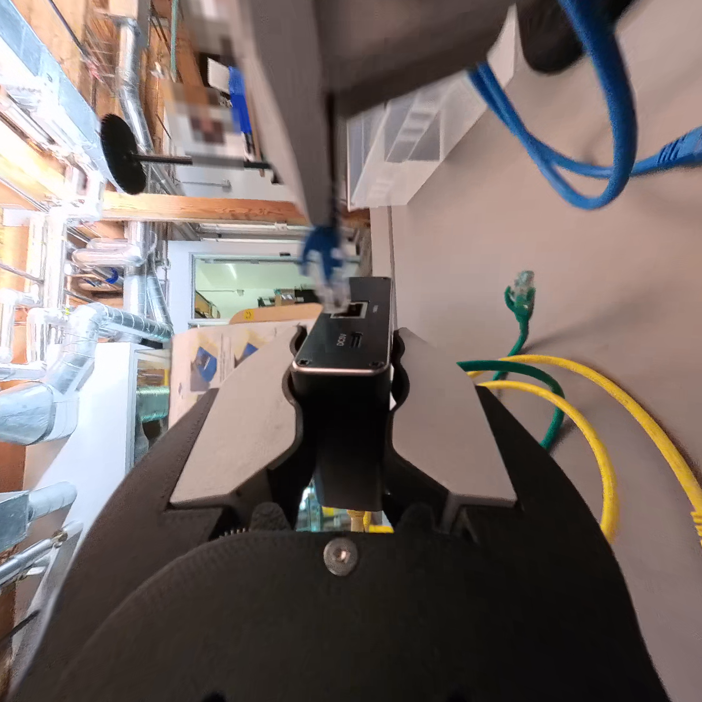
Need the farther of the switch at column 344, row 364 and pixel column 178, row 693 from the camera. The switch at column 344, row 364 is further away.
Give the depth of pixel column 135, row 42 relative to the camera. 3343 millimetres from the camera.
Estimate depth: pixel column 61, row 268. Maybe 2440 millimetres.
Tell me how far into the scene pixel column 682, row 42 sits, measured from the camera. About 143 millimetres.
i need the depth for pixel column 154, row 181 About 3321 millimetres from the camera.
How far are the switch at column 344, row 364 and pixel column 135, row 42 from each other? Somewhere around 5379 millimetres.
